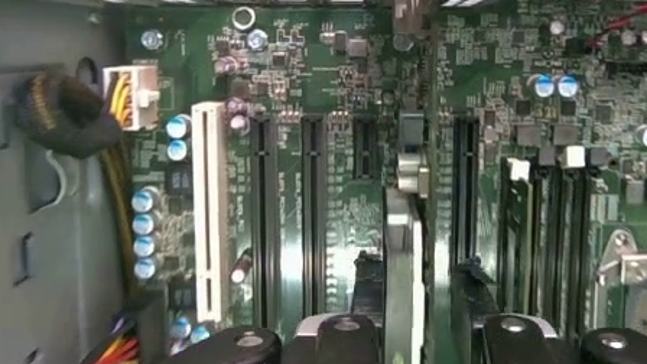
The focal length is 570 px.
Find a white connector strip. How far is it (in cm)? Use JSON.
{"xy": [210, 150], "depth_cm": 22.0}
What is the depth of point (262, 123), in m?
0.228
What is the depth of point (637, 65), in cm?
22.7
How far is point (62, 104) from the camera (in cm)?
17.6
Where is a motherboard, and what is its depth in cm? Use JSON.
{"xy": [607, 165], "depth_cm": 23.5}
